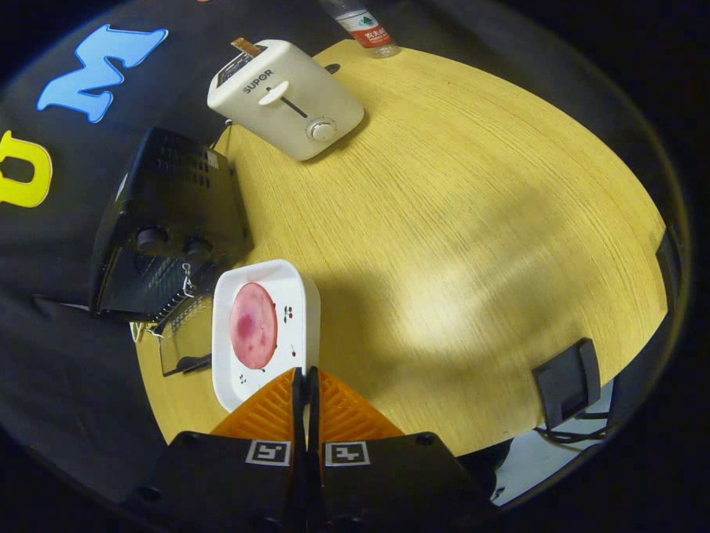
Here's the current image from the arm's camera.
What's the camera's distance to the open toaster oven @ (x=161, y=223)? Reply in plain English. The open toaster oven @ (x=161, y=223) appears at a camera distance of 8.3 inches.
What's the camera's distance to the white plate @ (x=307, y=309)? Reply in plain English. The white plate @ (x=307, y=309) appears at a camera distance of 5.9 inches.
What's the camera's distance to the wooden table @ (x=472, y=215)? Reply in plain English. The wooden table @ (x=472, y=215) appears at a camera distance of 7.9 inches.
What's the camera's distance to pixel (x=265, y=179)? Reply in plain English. Pixel (x=265, y=179) appears at a camera distance of 14.1 inches.
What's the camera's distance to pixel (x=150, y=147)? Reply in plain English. Pixel (x=150, y=147) appears at a camera distance of 9.1 inches.
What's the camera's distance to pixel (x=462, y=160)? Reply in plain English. Pixel (x=462, y=160) appears at a camera distance of 8.4 inches.
